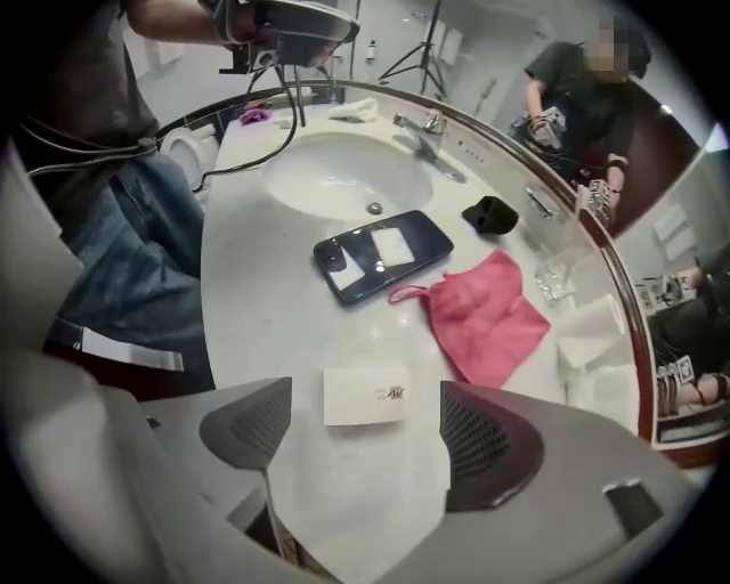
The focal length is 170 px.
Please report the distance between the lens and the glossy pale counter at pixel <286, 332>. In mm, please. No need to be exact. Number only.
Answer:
152
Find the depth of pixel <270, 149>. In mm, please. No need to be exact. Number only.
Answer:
307
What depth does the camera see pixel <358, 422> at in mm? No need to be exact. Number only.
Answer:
108
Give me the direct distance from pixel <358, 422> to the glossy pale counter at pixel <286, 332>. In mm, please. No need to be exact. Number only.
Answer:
101
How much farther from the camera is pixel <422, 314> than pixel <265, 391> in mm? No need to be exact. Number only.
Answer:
114
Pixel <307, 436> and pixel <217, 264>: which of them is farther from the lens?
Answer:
pixel <217, 264>
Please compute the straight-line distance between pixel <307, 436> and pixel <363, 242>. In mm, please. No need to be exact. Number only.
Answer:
201
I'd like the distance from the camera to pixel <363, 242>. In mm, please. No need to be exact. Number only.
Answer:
193
